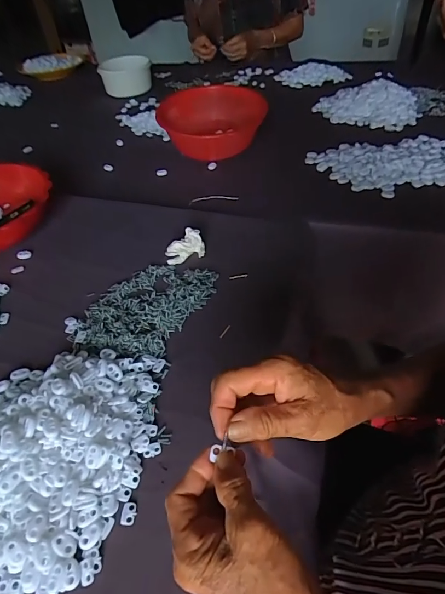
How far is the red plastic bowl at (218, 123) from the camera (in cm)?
87.6
